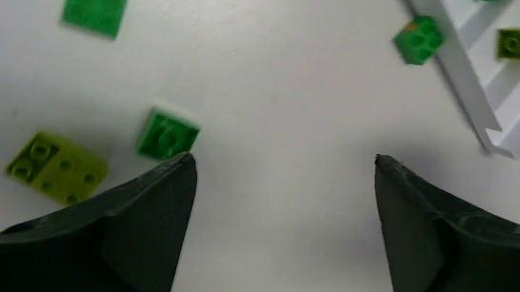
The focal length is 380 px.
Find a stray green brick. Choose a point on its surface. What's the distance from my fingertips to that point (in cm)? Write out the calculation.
Where the fingertips would meet: pixel (284, 162), depth ≈ 14.9 cm
Stray green brick: pixel (420, 40), depth ≈ 33.3 cm
Ahead = object depth - fingertip depth = 33.3 - 14.9 = 18.4 cm
Right of the fingertips ≈ 11.5 cm
Down from the fingertips ≈ -8.8 cm
Total distance = √(ahead² + right² + down²) = √(18.4² + 11.5² + (-8.8)²) = 23.4 cm
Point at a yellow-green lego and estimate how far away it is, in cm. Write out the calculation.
Pixel: (55, 166)
Edges: (44, 193), (71, 141)
Size in pixels = √((71 - 44)² + (193 - 141)²) = 59 px
Physical size ≈ 3.4 cm
Distance = focal length × physical size / size in pixels = 380 × 3.4 / 59 = 21.9 cm
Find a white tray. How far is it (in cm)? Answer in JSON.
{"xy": [509, 119], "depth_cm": 44.2}
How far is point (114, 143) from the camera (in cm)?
25.6
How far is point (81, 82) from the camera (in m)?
0.24
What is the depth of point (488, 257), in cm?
6.0
